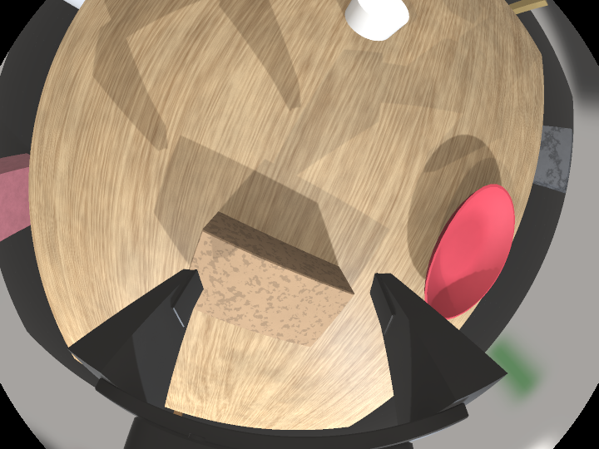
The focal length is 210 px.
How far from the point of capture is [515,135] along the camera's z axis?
0.163 meters

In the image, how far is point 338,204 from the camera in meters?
0.165

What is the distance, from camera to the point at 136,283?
6.53 inches

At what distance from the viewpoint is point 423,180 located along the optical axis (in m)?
0.167

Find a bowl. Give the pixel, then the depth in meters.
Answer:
(470,251), 0.201 meters

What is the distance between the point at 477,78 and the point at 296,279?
0.946ft

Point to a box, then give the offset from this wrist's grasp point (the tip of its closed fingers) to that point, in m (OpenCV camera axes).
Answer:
[266, 283], offset (-0.013, 0.007, 0.024)

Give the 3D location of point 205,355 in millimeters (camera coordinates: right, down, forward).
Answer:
(-115, 161, 207)

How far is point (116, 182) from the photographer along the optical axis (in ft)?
0.438

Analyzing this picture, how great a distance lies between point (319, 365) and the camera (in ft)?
0.763

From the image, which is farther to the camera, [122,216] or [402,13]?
[122,216]

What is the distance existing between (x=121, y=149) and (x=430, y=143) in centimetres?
27.3

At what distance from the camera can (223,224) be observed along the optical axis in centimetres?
13.8

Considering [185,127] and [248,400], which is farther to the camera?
[248,400]

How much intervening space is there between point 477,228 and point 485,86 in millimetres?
176

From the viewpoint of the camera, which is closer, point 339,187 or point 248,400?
point 339,187

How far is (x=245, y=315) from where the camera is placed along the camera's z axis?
138 mm

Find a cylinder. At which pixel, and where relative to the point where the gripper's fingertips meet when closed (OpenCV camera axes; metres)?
(376, 17), offset (0.064, -0.180, -0.015)

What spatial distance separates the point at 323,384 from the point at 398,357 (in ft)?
0.870

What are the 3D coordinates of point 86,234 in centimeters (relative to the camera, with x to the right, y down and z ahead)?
(-22.6, 1.1, 14.1)
